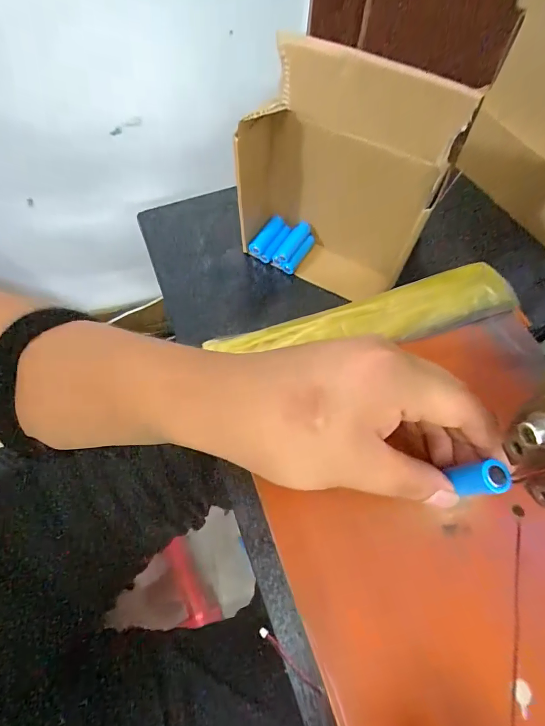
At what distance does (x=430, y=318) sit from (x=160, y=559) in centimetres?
86.1

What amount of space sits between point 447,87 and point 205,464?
42.7cm

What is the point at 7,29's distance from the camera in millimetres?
412

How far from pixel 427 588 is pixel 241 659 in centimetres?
29.5

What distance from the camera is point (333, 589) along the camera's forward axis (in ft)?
0.724

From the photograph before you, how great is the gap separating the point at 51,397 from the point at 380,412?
166 mm

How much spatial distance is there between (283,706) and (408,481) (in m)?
0.361

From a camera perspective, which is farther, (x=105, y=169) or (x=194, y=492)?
(x=105, y=169)

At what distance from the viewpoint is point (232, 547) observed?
0.882m

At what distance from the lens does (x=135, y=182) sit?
0.689 meters

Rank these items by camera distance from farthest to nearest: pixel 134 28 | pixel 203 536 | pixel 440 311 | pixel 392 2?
pixel 203 536 > pixel 392 2 > pixel 134 28 > pixel 440 311

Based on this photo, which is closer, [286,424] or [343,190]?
[286,424]

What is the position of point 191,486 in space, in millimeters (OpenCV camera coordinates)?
(-99, 151, 462)

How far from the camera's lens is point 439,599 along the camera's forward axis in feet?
0.677

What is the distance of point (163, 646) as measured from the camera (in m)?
0.403

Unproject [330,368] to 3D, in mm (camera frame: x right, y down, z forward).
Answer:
(24, 2, 160)

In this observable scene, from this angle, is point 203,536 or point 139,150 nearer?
point 139,150

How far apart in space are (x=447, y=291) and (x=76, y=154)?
2.103 ft

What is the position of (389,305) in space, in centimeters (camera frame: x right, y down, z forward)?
(7.8, -3.9, 25.3)

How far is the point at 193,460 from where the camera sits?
18.12 inches

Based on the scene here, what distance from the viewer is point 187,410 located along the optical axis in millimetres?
185

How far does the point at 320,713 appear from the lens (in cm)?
25.4

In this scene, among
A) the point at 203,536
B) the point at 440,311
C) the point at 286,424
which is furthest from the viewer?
the point at 203,536
